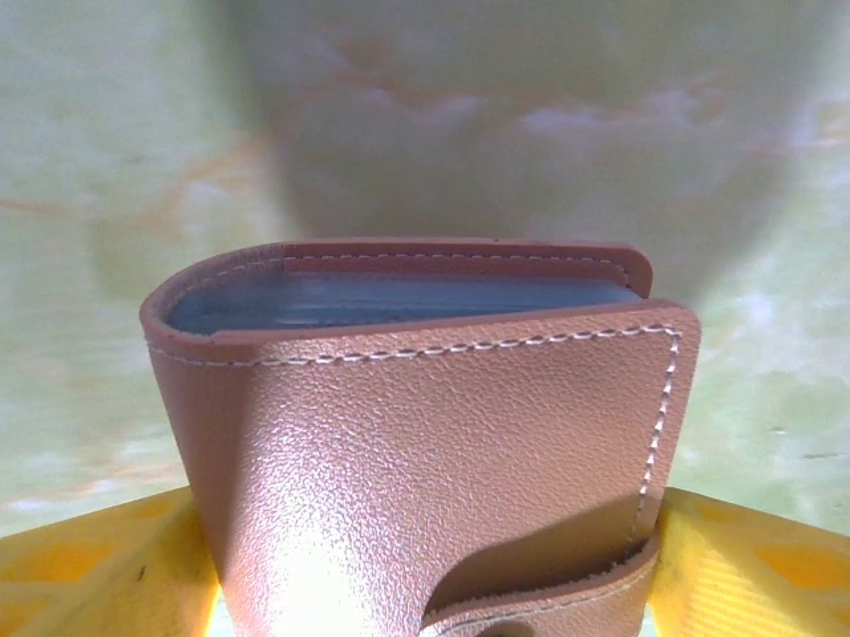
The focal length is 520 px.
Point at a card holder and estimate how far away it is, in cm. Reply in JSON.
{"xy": [425, 438], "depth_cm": 6.4}
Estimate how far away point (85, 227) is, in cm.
9.1
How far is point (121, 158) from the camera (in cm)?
8.8
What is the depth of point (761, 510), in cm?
14.9
